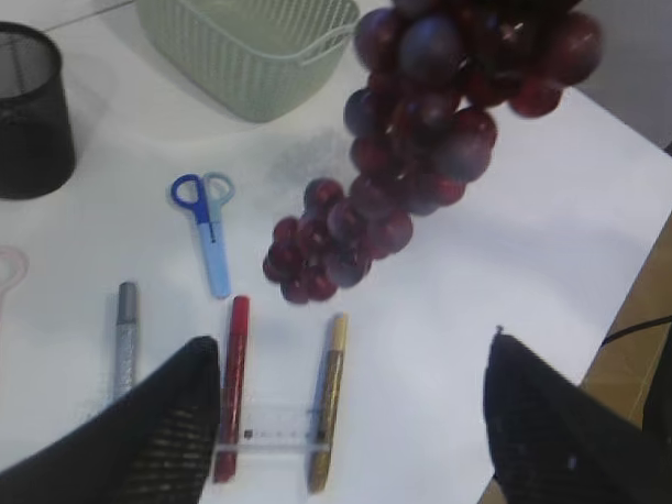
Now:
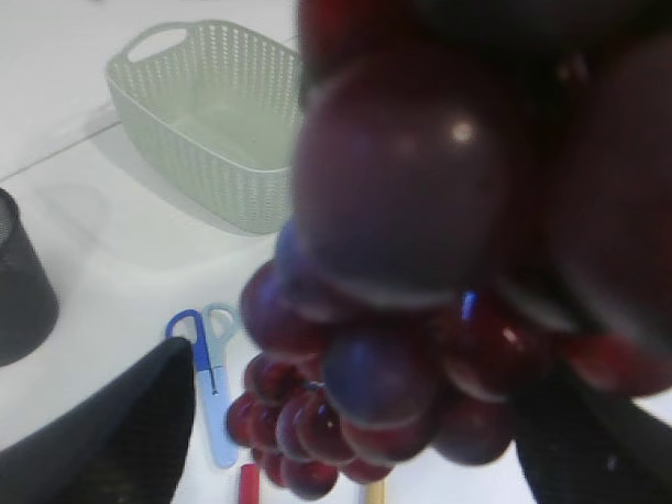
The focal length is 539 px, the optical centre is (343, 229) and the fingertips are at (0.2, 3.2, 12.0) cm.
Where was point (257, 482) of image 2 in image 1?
[247, 310]
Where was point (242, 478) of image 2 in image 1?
[234, 306]
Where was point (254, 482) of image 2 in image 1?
[245, 310]
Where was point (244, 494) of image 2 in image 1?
[236, 319]
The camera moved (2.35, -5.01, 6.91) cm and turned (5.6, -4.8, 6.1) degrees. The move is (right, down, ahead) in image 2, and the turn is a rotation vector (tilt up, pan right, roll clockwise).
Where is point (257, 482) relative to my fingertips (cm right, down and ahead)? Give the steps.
In image 1: (247, 310)
Lens distortion: small
With the camera's turn undone = (247, 310) rotated by (-5.6, 4.8, -6.1) degrees = (303, 371)
Disparity in y = 371 − 482 = -111 px
Pixels from centre = 371 − 229 = 142 px
Depth = (focal length × move down − pixels from centre × move ahead) ÷ disparity = (539 × (-5.01) − 142 × 6.91) ÷ (-111) = (-2700.39 − 981.22) ÷ (-111) = -3681.61 ÷ (-111) = 33.2 cm
Right of the camera ≈ -5.2 cm
Down from the camera ≈ 15.4 cm
From the fingertips = (right, down, depth) − fingertips = (-5.2, 15.4, 33.2) − (0.2, 3.2, 12.0) = (-5.4, 12.2, 21.2) cm
Between the fingers? no
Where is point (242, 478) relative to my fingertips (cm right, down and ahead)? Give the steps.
In image 1: (234, 306)
Lens distortion: small
With the camera's turn undone = (234, 306) rotated by (-5.6, 4.8, -6.1) degrees = (290, 368)
Disparity in y = 368 − 478 = -110 px
Pixels from centre = 368 − 229 = 139 px
Depth = (focal length × move down − pixels from centre × move ahead) ÷ disparity = (539 × (-5.01) − 139 × 6.91) ÷ (-110) = (-2700.39 − 960.49) ÷ (-110) = -3660.88 ÷ (-110) = 33.3 cm
Right of the camera ≈ -6.1 cm
Down from the camera ≈ 15.2 cm
From the fingertips = (right, down, depth) − fingertips = (-6.1, 15.2, 33.3) − (0.2, 3.2, 12.0) = (-6.3, 12.0, 21.3) cm
Between the fingers? no
